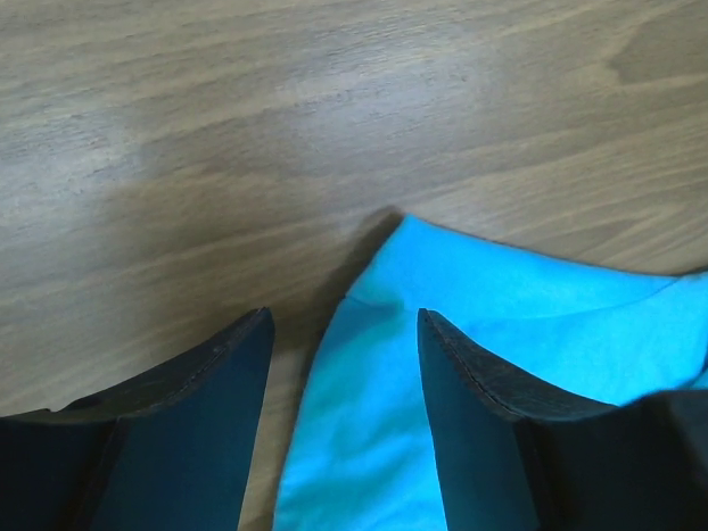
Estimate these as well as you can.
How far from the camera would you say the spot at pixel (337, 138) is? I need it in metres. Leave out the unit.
0.147
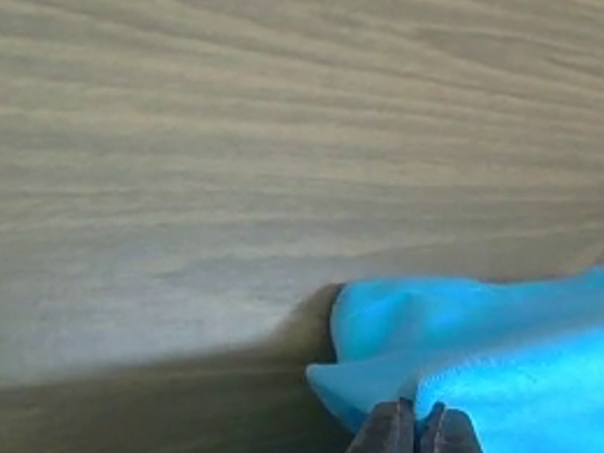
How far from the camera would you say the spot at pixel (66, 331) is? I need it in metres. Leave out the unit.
0.266
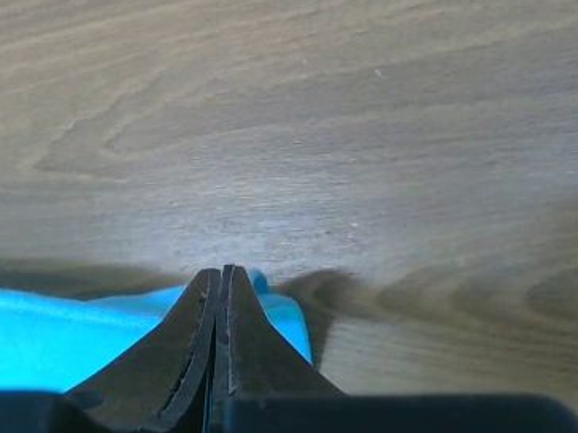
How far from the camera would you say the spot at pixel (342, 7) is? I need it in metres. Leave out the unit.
0.221
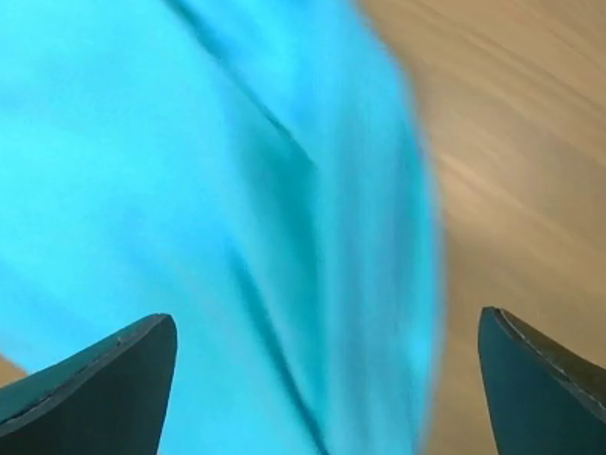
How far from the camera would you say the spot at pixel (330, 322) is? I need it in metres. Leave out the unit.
0.272
